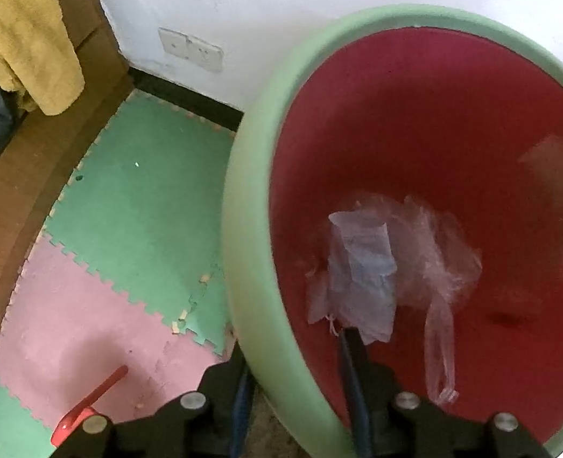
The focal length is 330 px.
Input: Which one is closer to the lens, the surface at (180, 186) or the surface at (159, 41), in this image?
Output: the surface at (159, 41)
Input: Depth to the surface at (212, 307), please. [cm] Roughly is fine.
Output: 86 cm
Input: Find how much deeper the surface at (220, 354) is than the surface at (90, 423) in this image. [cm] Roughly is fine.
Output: 77 cm
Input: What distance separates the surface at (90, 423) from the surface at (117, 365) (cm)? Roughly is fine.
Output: 90 cm
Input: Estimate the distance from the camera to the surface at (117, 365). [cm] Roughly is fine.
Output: 79 cm
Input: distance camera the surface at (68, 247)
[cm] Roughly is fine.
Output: 84 cm
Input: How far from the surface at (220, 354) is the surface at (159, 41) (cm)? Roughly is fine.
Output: 84 cm
